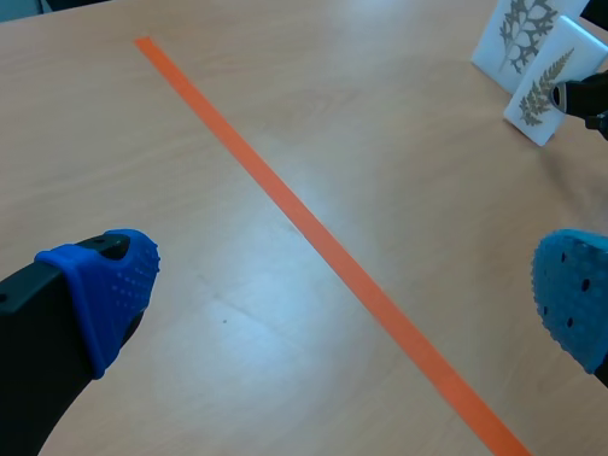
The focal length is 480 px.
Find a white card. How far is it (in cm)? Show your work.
Position in the image: (573, 53)
Edge pixels: (520, 129), (587, 32)
Size in the image = sqrt((587 - 520)**2 + (129 - 32)**2) = 118 px
True size ~ 10.9 cm
Depth = focal length * true size / size in the image = 480 * 10.9 / 118 = 44.3 cm
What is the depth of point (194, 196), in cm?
38.8
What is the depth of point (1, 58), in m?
0.466
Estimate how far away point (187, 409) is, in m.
0.287
